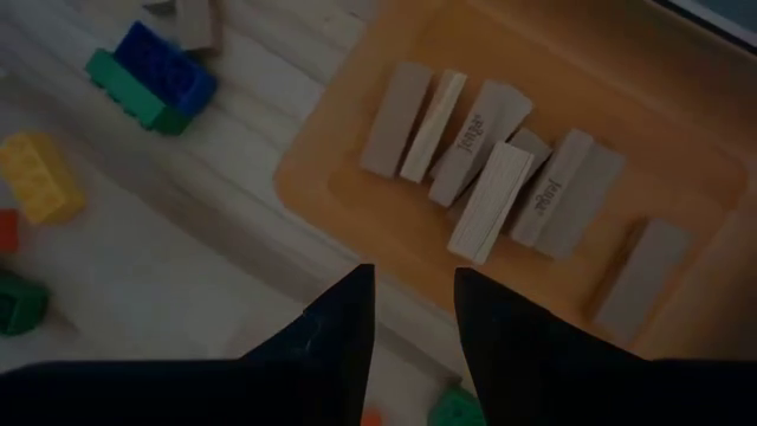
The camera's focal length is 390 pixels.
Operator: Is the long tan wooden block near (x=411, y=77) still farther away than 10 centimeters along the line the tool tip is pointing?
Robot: Yep
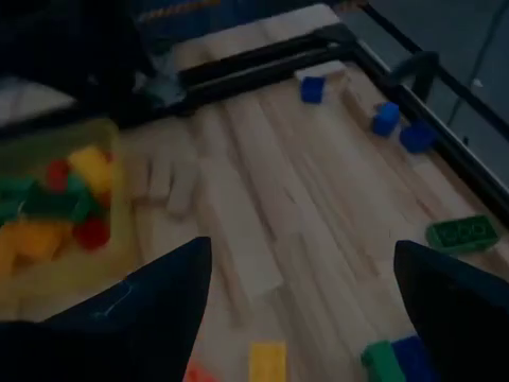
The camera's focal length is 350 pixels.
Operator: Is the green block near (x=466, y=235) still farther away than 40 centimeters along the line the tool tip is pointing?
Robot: Nope
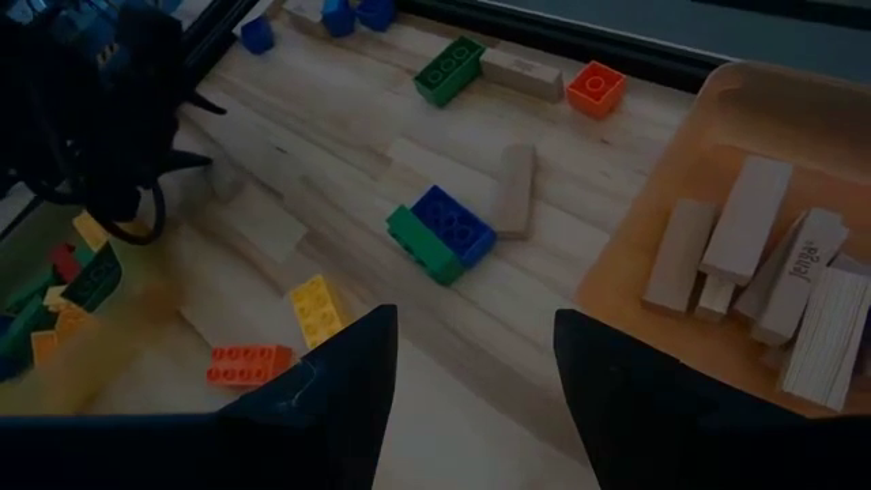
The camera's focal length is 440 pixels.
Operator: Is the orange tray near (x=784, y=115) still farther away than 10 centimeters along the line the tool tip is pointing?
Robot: Yep
